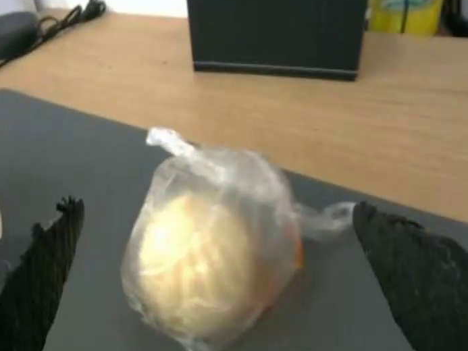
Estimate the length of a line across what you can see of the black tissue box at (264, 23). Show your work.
True span ≈ 19.6 cm
Opposite edges: (189, 23), (364, 23)
Span in the image = 364 - 189 = 175 px
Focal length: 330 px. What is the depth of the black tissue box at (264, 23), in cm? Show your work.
Distance from the camera = focal length * true span / span in the image = 330 * 19.6 / 175 = 37.0 cm
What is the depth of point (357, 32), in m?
0.346
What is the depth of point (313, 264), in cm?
22.4
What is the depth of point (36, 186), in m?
0.325
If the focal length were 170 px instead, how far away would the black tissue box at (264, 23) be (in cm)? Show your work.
Distance from the camera = focal length * true span / span in the image = 170 * 19.6 / 175 = 19.0 cm
